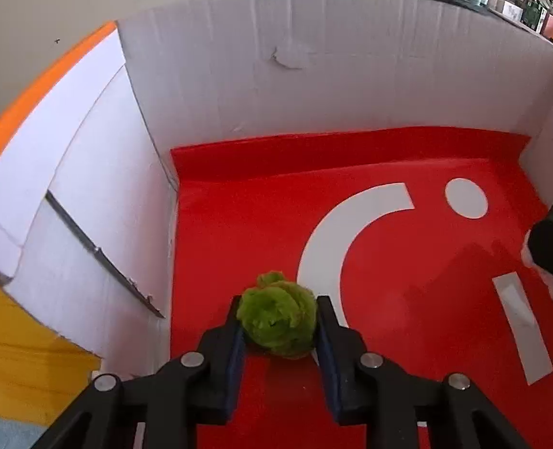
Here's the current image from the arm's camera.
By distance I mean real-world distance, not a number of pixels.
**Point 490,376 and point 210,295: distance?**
5.8 in.

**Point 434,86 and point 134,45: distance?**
7.1 in.

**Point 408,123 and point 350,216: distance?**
3.2 in.

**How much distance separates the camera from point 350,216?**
6.5 in.

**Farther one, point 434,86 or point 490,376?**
Point 434,86.

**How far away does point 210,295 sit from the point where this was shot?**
5.6 in.

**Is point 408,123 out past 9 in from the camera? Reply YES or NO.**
NO.

